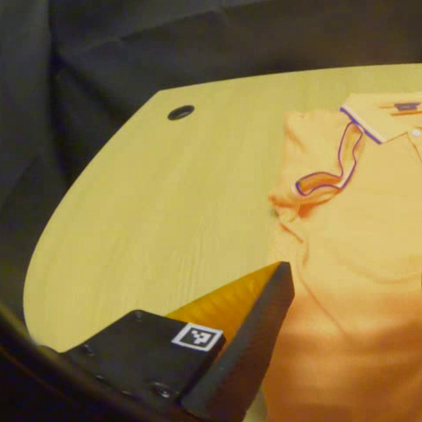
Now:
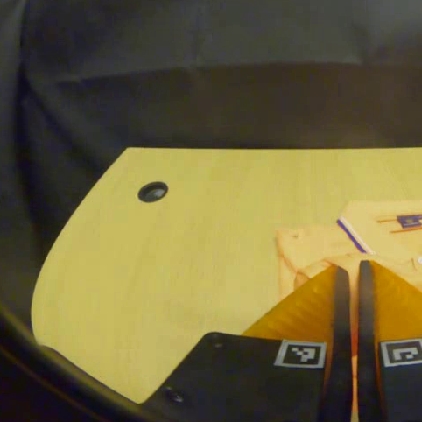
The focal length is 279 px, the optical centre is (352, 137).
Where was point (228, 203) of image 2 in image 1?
[246, 109]
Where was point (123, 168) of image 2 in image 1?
[154, 104]
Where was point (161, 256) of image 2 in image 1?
[182, 149]
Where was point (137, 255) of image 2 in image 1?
[161, 153]
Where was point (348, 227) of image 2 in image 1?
[349, 111]
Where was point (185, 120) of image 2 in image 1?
[210, 60]
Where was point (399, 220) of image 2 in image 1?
[397, 106]
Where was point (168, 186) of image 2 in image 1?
[194, 107]
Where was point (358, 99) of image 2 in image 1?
[356, 24]
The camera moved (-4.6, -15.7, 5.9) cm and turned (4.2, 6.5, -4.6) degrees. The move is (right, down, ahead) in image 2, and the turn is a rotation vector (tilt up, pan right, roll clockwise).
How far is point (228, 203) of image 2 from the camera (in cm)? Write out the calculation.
Same point in image 1: (246, 109)
Lens distortion: too large to triangulate
Depth by eye ≈ 39.7 cm
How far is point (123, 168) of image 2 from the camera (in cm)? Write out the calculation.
Same point in image 1: (154, 104)
Lens distortion: too large to triangulate
Depth by eye ≈ 42.9 cm
